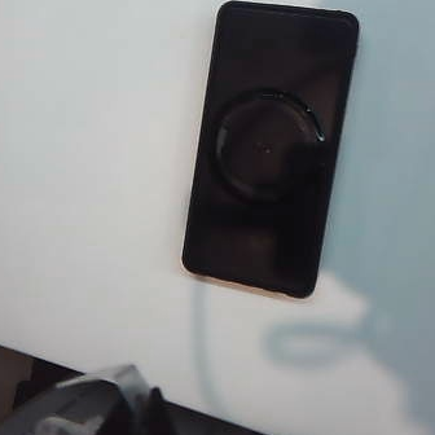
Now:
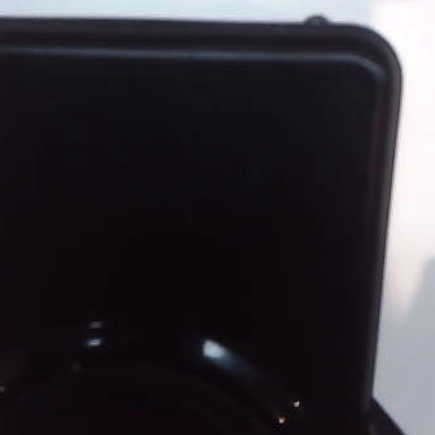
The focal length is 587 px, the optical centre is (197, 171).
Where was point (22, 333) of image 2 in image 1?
[243, 87]
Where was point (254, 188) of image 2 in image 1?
[314, 52]
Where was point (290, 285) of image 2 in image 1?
[320, 82]
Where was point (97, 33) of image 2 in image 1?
[280, 7]
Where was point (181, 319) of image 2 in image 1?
[288, 88]
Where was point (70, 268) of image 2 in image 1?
[260, 69]
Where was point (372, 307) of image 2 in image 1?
[343, 94]
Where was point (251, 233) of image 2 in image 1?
[311, 65]
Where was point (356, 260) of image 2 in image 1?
[340, 78]
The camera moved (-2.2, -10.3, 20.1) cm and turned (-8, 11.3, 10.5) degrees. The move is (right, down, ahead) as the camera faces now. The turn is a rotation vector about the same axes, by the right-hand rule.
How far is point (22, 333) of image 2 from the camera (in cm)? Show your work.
Same point in image 1: (243, 87)
Lens distortion: small
Without the rotation = (243, 87) rotated by (8, -11.3, -10.5) degrees = (102, 4)
Shift in y = 4 - 333 = -329 px
Pixels from centre = 4 - 171 = -167 px
Depth = (focal length × move down - pixels from centre × move ahead) / shift = (587 × (-10.3) - (-167) × 20.1) / (-329) = (-6046.1 - (-3356.7)) / (-329) = -2689.4 / (-329) = 8.2 cm
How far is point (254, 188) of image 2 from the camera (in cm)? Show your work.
Same point in image 1: (314, 52)
Lens distortion: small
Without the rotation = (314, 52) rotated by (8, -11.3, -10.5) degrees = (168, -43)
Shift in y = -43 - 188 = -231 px
Pixels from centre = -43 - 171 = -214 px
Depth = (focal length × move down - pixels from centre × move ahead) / shift = (587 × (-10.3) - (-214) × 20.1) / (-231) = (-6046.1 - (-4301.4)) / (-231) = -1744.7 / (-231) = 7.6 cm
